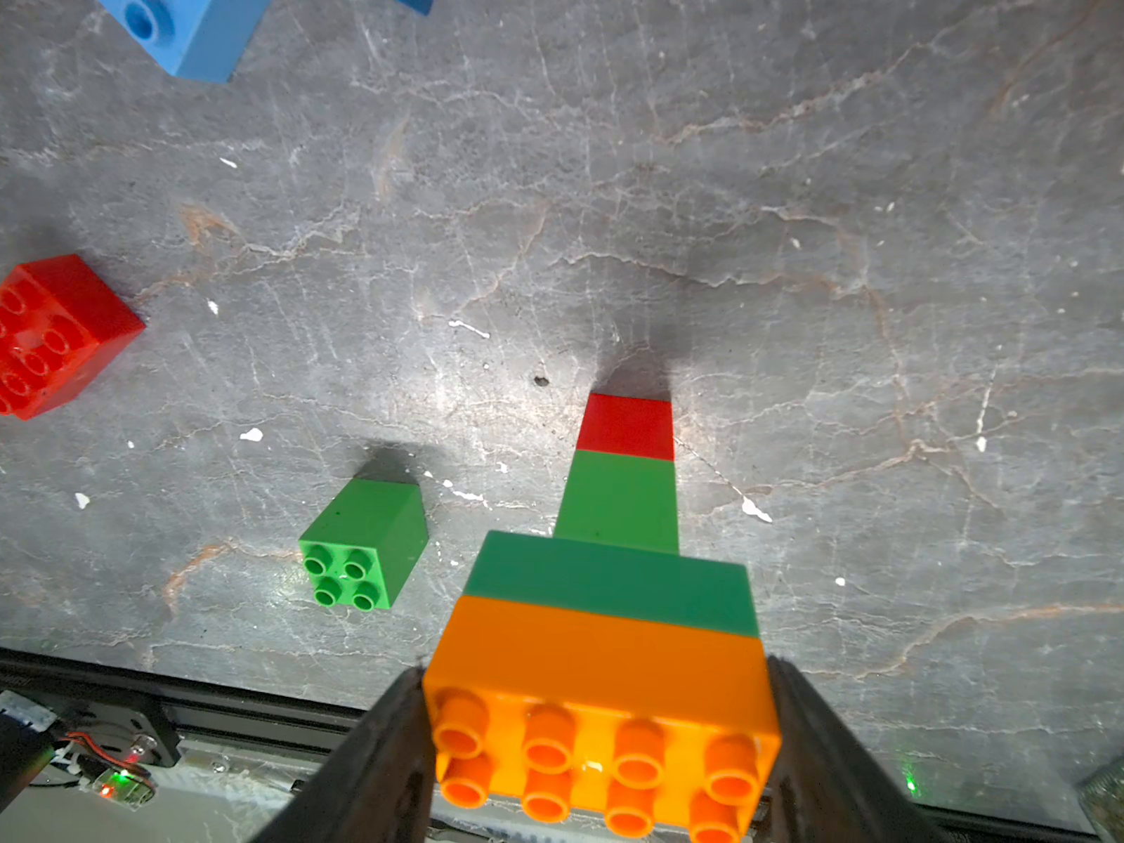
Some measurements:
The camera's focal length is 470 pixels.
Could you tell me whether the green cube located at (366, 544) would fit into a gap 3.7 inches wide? yep
